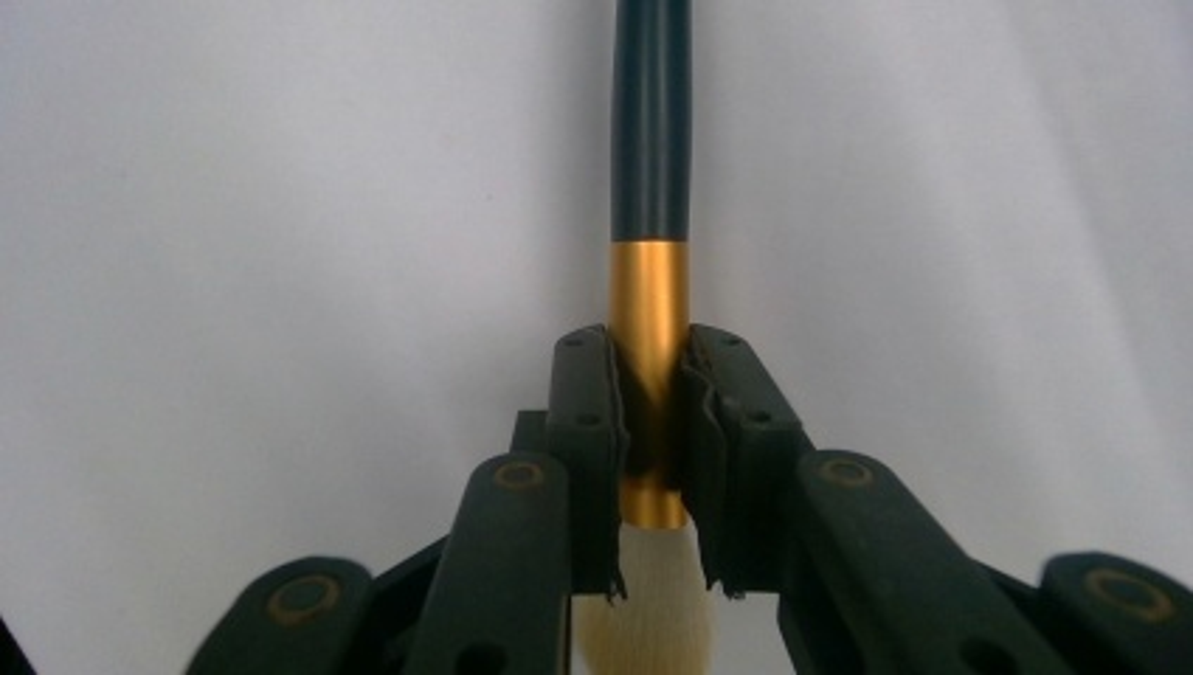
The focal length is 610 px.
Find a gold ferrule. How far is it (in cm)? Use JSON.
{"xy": [648, 274], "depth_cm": 8.6}
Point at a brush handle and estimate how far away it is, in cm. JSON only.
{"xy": [651, 66], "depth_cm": 8.3}
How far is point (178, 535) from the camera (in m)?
0.120
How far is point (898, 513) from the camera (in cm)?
6.2
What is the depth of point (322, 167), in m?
0.116
